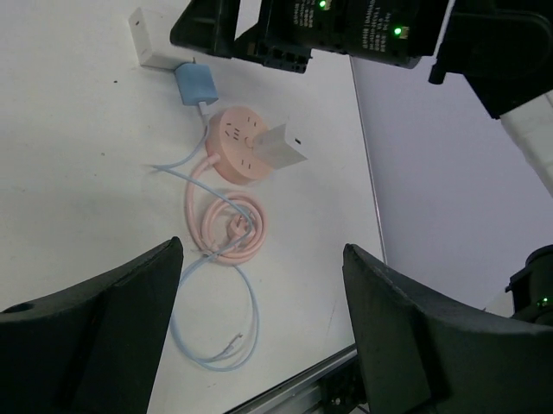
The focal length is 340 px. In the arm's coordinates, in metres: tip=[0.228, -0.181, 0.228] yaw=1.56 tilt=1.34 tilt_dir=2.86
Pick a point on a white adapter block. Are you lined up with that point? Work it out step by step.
White adapter block: at (277, 147)
Where the gripper would land if lowered vertically: (72, 283)
Offset right in the image ≈ 0.177 m
Offset up in the image ≈ 0.183 m
Image right, in the arm's axes = (cos(yaw), sin(yaw)) = (cos(1.56), sin(1.56)) = (0.011, 1.000)
Image up, in the arm's axes = (-sin(yaw), cos(yaw)) = (-1.000, 0.011)
Move = offset right × image right + offset up × image up = 0.177 × (0.011, 1.000) + 0.183 × (-1.000, 0.011) = (-0.181, 0.179) m
New position = tip + move = (0.228, -0.181) + (-0.181, 0.179) = (0.047, -0.002) m
Length of the move = √((-0.181)² + 0.179²) = 0.255 m
Lined up (within 0.02 m)? 0.255 ≥ 0.02, so no
